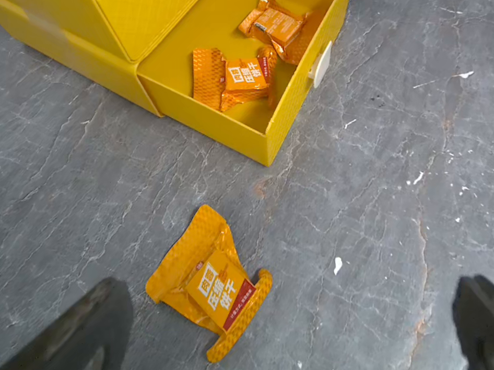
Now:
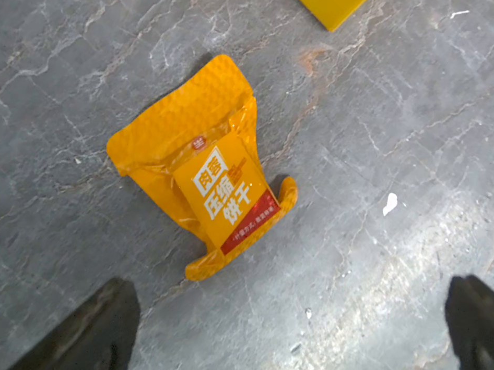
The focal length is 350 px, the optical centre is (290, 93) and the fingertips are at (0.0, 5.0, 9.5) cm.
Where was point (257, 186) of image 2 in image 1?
[239, 279]
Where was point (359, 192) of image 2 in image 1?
[313, 264]
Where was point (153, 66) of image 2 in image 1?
[165, 227]
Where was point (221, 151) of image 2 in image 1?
[211, 264]
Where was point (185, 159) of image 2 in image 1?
[192, 277]
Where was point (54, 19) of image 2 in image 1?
[104, 220]
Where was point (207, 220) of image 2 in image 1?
[212, 313]
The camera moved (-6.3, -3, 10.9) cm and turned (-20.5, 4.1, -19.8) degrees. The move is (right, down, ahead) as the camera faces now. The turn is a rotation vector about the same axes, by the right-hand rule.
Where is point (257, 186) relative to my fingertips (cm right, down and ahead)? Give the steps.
Match in image 1: (239, 279)
Lens distortion: small
With the camera's turn undone = (239, 279) rotated by (20.5, -4.1, 19.8) degrees = (185, 114)
Parallax in x = 185 - 257 = -72 px
Pixels from centre = 185 - 290 = -105 px
Depth = (focal length * move right - pixels from centre * move ahead) / parallax = (350 * (-6.3) - (-105) * 10.9) / (-72) = (-2205 - (-1144.5)) / (-72) = -1060.5 / (-72) = 14.7 cm
Right of the camera: about -1.4 cm
Down from the camera: about 3.7 cm
Offset = (right, down, depth) - fingertips = (-1.4, 3.7, 14.7) - (0.0, 5.0, 9.5) = (-1.4, -1.3, 5.2) cm
Would the fingertips close on that exact spot? no
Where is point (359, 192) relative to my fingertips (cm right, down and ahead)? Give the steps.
Match in image 1: (313, 264)
Lens distortion: small
With the camera's turn undone = (313, 264) rotated by (20.5, -4.1, 19.8) degrees = (254, 123)
Parallax in x = 254 - 359 = -105 px
Pixels from centre = 254 - 290 = -36 px
Depth = (focal length * move right - pixels from centre * move ahead) / parallax = (350 * (-6.3) - (-36) * 10.9) / (-105) = (-2205 - (-392.4)) / (-105) = -1812.6 / (-105) = 17.3 cm
Right of the camera: about 3.4 cm
Down from the camera: about 4.6 cm
Offset = (right, down, depth) - fingertips = (3.4, 4.6, 17.3) - (0.0, 5.0, 9.5) = (3.4, -0.4, 7.8) cm
Would the fingertips close on that exact spot? no
